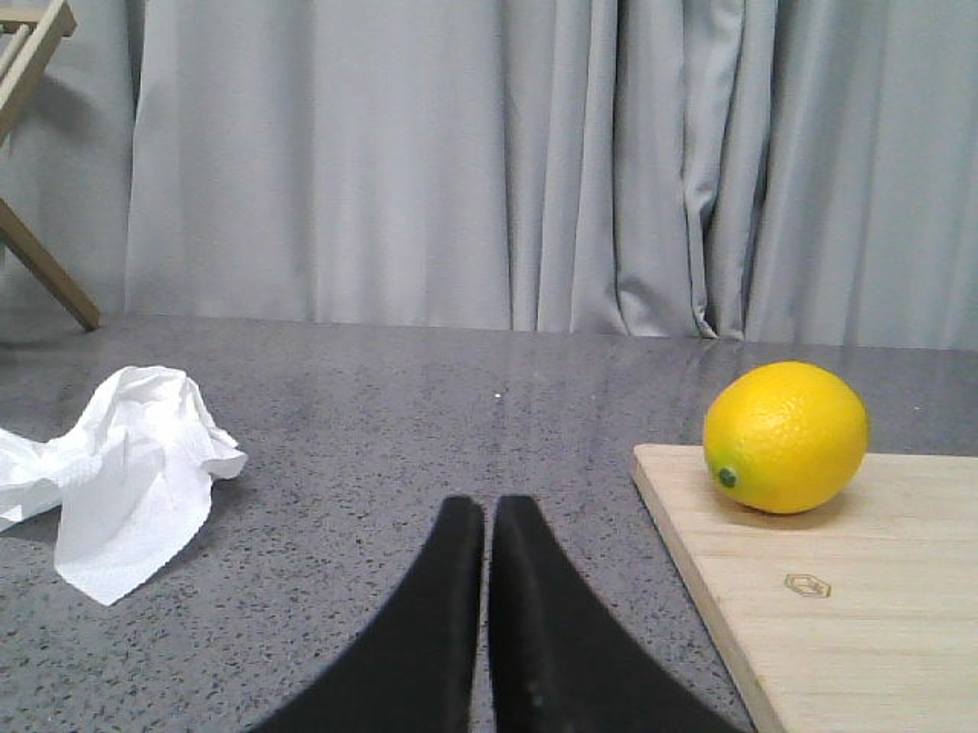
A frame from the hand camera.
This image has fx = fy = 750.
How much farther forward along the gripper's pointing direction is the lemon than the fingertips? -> 19.5 cm
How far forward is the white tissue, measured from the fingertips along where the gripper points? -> 21.1 cm
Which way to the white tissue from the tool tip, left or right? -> Left
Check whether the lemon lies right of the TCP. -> Yes
